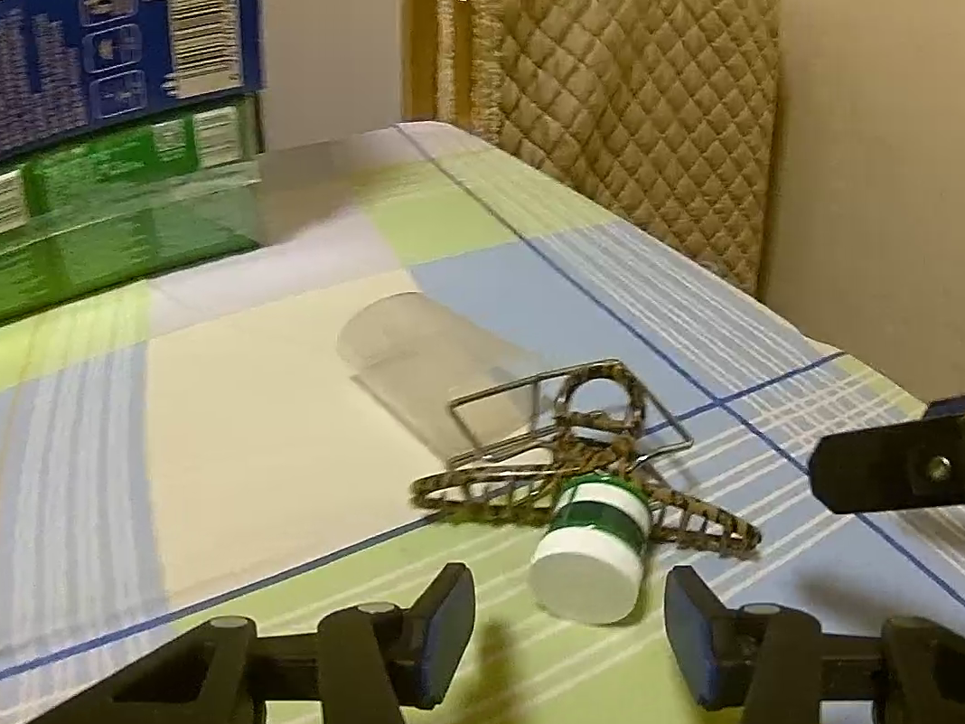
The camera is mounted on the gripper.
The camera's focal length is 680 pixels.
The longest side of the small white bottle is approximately 43 millimetres.
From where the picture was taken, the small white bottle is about 177 millimetres away.
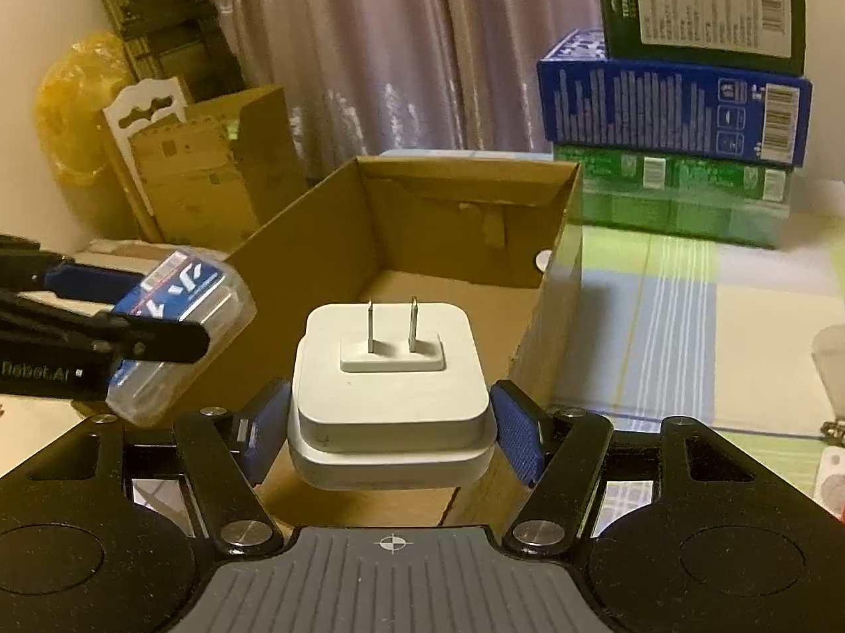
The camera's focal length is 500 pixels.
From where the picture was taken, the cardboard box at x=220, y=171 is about 1182 millimetres away.
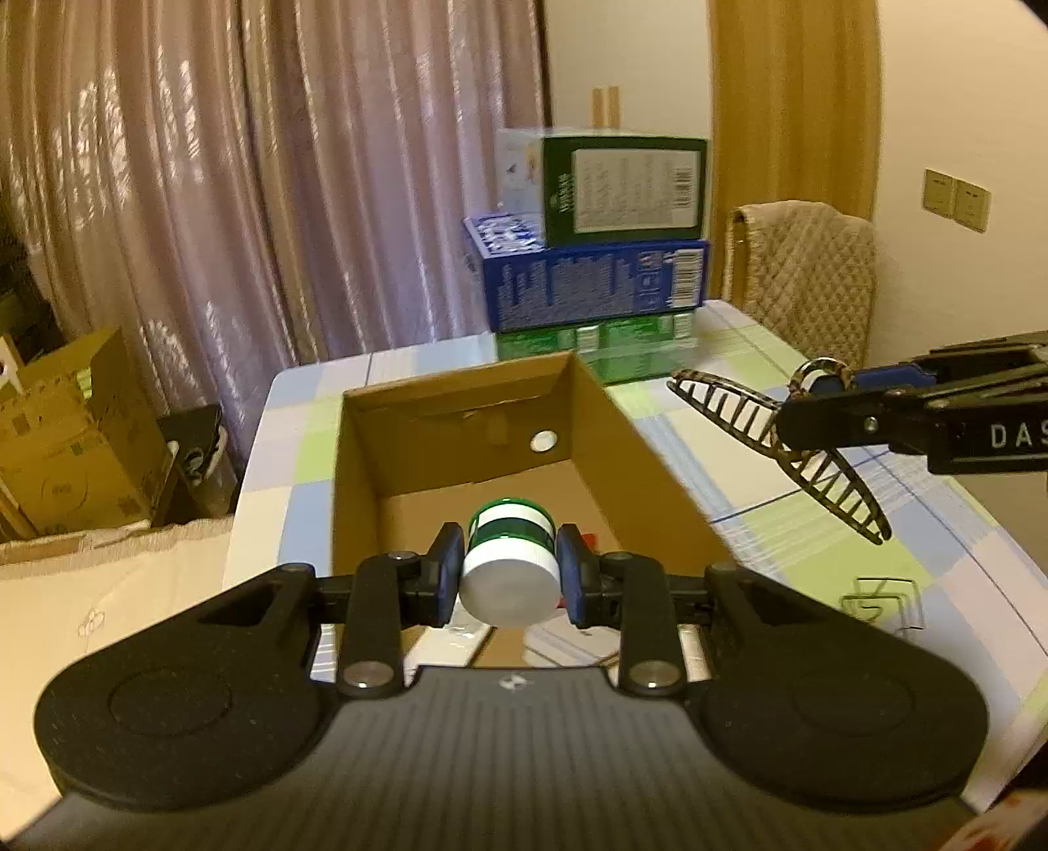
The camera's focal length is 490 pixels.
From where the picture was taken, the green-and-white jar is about 128 millimetres away.
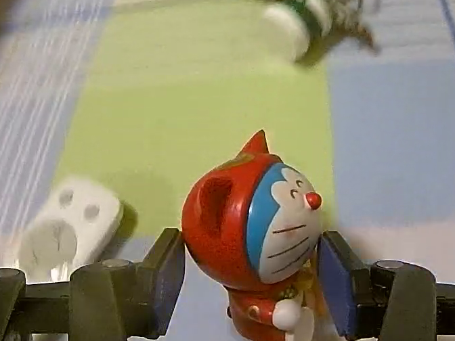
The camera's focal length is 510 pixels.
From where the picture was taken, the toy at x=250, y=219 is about 125 millimetres away.
